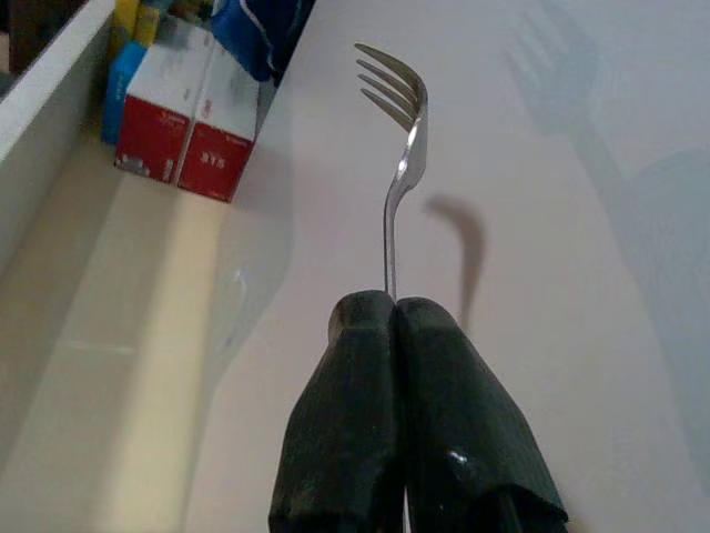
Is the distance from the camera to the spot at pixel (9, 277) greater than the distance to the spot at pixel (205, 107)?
no
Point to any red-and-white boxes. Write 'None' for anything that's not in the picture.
(178, 128)
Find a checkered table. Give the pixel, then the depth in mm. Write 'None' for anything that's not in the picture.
None
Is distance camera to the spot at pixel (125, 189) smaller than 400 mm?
no
